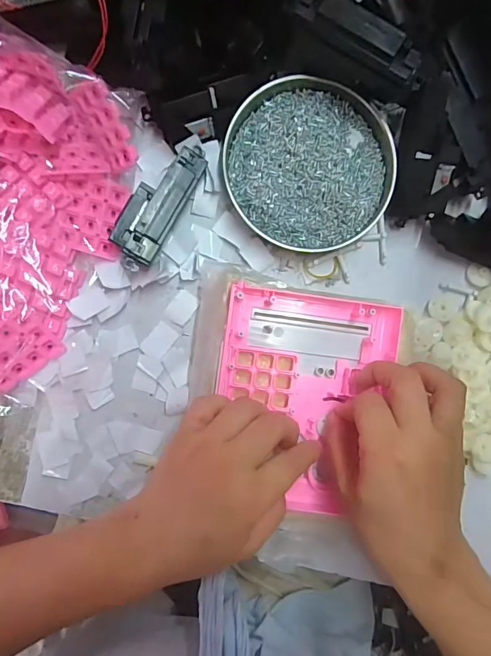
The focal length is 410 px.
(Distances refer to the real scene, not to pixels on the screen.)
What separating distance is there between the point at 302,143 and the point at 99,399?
264 millimetres

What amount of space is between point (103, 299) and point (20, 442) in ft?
0.447

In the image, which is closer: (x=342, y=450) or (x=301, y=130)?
(x=342, y=450)

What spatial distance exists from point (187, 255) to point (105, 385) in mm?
128

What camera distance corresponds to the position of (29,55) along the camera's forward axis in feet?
0.966

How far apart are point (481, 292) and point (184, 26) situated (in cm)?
31.6

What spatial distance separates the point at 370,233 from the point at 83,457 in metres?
0.307

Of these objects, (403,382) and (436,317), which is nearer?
(403,382)

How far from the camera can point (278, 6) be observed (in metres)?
0.301

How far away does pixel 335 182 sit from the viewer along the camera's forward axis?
0.337 metres

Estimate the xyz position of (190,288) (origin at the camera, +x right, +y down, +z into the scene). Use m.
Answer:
(-0.046, -0.033, 0.347)

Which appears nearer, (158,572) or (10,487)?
(158,572)

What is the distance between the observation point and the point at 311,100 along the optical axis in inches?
13.32

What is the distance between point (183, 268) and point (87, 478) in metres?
0.191

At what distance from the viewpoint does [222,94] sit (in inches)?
12.87

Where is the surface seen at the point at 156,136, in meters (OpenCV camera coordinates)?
(-0.074, -0.159, 0.351)

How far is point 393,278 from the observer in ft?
1.192

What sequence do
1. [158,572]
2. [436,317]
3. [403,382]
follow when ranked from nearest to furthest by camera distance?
[158,572], [403,382], [436,317]

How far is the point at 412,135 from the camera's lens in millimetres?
322

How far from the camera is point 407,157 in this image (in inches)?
12.82

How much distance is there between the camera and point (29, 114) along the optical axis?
287 millimetres

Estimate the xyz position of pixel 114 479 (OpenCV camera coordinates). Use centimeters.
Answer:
(-11.0, 12.8, 33.8)

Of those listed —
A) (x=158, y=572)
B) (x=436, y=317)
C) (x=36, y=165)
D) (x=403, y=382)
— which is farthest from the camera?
(x=436, y=317)
